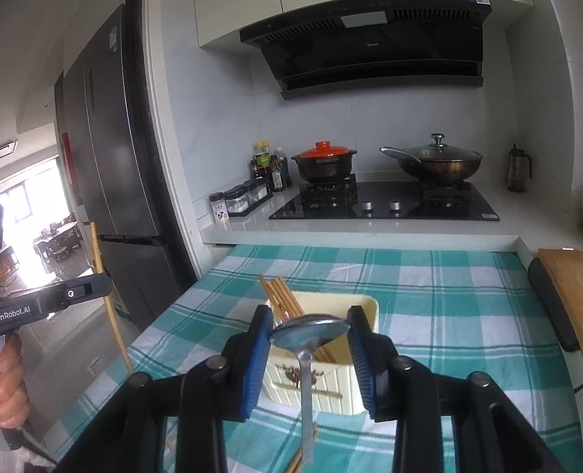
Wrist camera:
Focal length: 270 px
(1) camera to the hob at pixel column 381, row 206 distance pls
Report lengths in centimeters. Round it.
Solution: approximately 85 cm
(2) So which is further, the cream rectangular holder at pixel column 334, row 392 or the fridge at pixel column 110, row 150?
Solution: the fridge
(3) i need the depth for the teal checked cloth at pixel column 442, row 310
Report lengths in centimeters. Round it.
Solution: approximately 44 cm
(4) Based on this photo, what's the distance between the teal checked cloth at pixel column 442, row 310 and the metal spoon at pixel column 306, row 374, in centimeters? Round it.
Solution: approximately 44 cm
(5) i need the depth for the wok at pixel column 435, row 160
Report lengths in centimeters. Round it.
Solution: approximately 69 cm
(6) Of the red-lidded pot at pixel column 323, row 160 and the spot at column 118, row 313, which one is farther from the camera?
Solution: the spot at column 118, row 313
(7) I'd like the distance from the camera to the metal spoon at pixel column 306, row 374. Report lengths in centimeters. Round it.
Solution: approximately 12 cm
